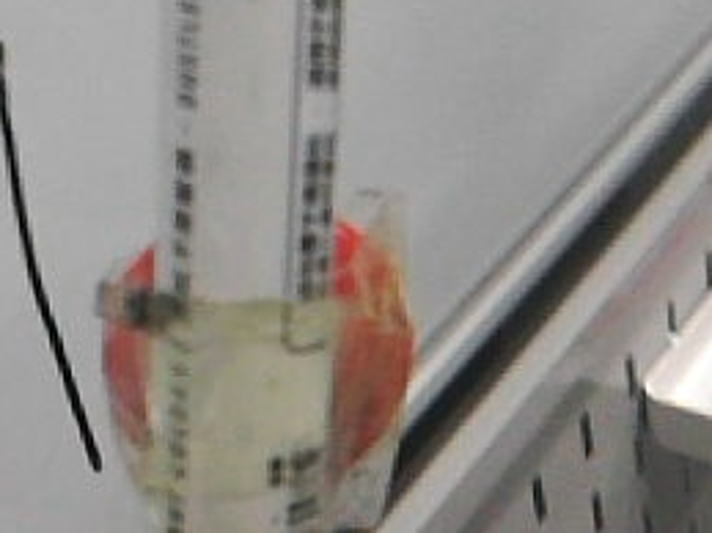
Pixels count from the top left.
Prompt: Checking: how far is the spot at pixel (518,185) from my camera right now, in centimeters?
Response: Depth: 46.5 cm.

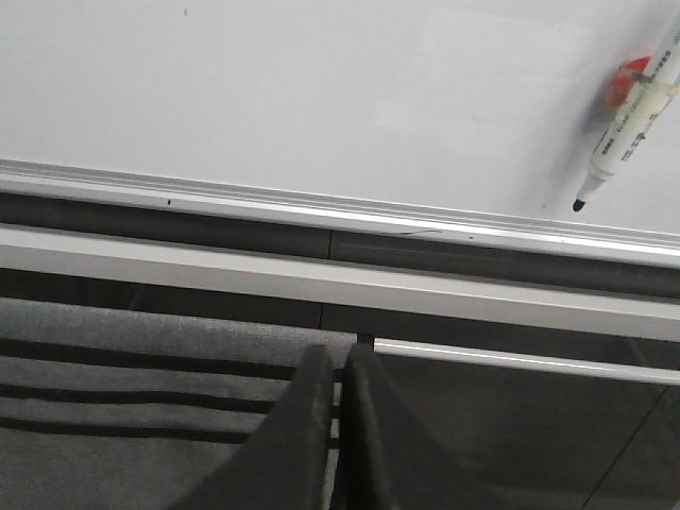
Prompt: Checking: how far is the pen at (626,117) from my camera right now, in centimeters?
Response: Depth: 23.1 cm.

